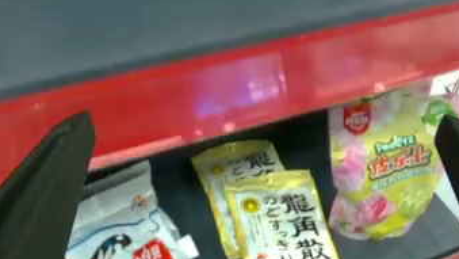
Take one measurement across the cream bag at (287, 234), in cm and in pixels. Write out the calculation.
Real size ≈ 12.0 cm
Opposite edges: (240, 244), (326, 227)
Apparent size = √((326 − 240)² + (244 − 227)²) = 88 px
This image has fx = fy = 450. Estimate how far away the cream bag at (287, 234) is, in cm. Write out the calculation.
Distance from the camera = focal length × real size / apparent size = 450 × 12.0 / 88 = 61.4 cm
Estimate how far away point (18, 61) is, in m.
0.21
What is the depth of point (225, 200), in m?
0.63
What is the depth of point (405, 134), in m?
0.53
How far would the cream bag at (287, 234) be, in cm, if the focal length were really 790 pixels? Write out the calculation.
Distance from the camera = focal length × real size / apparent size = 790 × 12.0 / 88 = 107.7 cm
